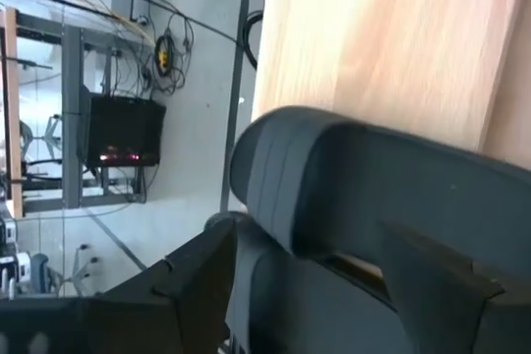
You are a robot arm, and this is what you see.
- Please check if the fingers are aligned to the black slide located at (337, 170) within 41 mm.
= yes
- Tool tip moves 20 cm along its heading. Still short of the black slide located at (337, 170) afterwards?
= no
